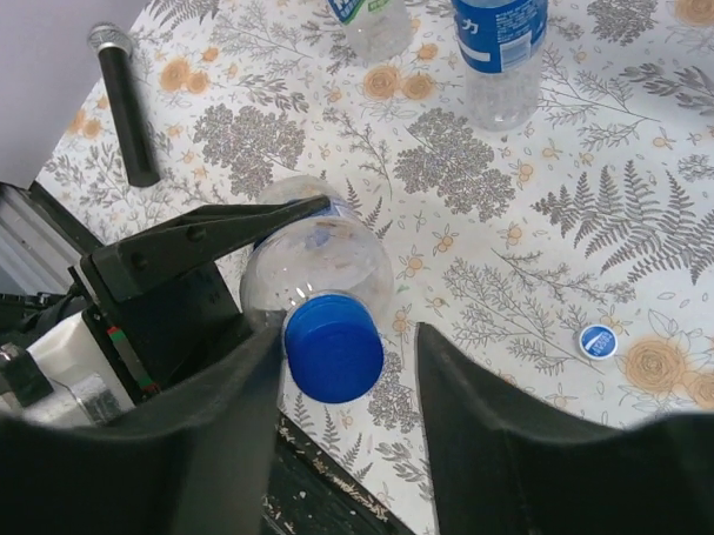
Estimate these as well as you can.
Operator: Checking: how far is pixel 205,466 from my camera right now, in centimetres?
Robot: 7.1 centimetres.
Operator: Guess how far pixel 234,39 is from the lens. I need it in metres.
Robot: 0.565 metres.
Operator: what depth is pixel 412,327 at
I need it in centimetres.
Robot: 43.2 centimetres.
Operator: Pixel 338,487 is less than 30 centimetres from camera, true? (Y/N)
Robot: N.
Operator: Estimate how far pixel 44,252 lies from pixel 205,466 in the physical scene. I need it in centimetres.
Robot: 66.8 centimetres.
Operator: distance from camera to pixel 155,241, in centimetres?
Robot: 19.7 centimetres.
